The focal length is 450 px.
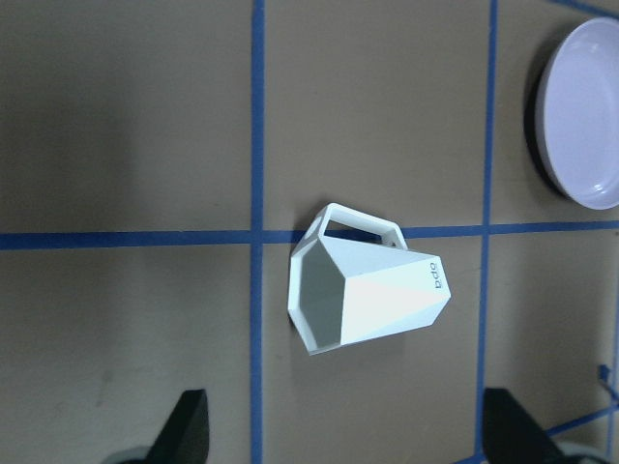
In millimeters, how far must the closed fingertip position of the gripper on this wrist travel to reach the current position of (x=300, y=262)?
187

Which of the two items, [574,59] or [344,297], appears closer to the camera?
[344,297]

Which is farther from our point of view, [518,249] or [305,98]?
[518,249]

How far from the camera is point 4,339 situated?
0.269 meters

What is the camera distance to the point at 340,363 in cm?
37.9

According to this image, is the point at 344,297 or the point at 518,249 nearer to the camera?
the point at 344,297

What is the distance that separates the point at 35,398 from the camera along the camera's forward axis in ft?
0.911

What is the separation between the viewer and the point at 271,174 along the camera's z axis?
33.9 centimetres

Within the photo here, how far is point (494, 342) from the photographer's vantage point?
463 mm

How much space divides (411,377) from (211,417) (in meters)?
0.187

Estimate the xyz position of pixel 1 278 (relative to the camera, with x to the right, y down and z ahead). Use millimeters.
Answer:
(-186, 28, 266)

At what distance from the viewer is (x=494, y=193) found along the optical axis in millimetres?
447

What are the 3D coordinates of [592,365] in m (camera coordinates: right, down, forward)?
(0.340, 0.165, 0.544)

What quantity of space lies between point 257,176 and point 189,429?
232 mm

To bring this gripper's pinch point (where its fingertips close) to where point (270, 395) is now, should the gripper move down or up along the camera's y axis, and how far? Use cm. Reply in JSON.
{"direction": "down", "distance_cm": 7.1}

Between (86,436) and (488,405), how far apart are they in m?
0.267

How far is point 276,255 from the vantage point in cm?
34.5

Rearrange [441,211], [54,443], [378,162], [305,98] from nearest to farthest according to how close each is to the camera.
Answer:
[54,443] < [305,98] < [378,162] < [441,211]

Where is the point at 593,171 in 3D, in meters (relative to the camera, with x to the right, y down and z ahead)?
(0.316, -0.068, 0.505)

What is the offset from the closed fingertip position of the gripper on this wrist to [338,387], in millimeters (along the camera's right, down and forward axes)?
(9, 74, 219)

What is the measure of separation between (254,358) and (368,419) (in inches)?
5.03

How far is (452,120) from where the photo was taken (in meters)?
0.415

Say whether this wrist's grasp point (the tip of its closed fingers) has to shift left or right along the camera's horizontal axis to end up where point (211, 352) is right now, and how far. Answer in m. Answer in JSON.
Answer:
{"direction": "left", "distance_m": 0.087}

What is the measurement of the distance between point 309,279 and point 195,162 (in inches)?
4.59

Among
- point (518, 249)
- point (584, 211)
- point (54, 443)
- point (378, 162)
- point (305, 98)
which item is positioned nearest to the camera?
point (54, 443)

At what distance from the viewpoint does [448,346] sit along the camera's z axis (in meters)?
0.434

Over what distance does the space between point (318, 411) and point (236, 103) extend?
25.4 centimetres
